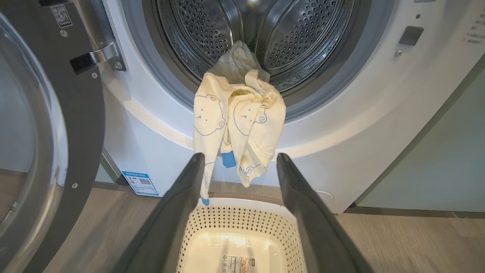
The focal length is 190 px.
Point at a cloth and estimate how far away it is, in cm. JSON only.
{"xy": [240, 108], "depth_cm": 31.4}
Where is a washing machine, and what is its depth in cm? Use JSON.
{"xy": [368, 61], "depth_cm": 24.7}
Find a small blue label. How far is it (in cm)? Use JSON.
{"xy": [138, 180], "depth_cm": 48.7}
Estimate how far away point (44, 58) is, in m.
0.176
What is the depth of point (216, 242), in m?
0.478
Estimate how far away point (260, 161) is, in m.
0.336
